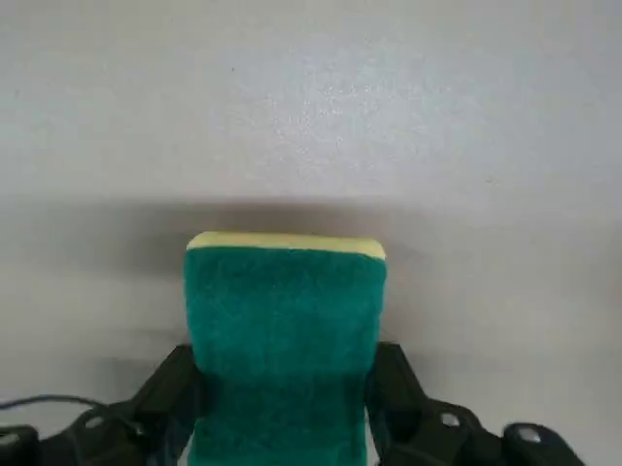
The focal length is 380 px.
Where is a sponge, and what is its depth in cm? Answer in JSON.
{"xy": [284, 306], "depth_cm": 11.9}
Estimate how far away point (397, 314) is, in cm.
15.3
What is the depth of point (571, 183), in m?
0.147
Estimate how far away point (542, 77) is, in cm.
14.0
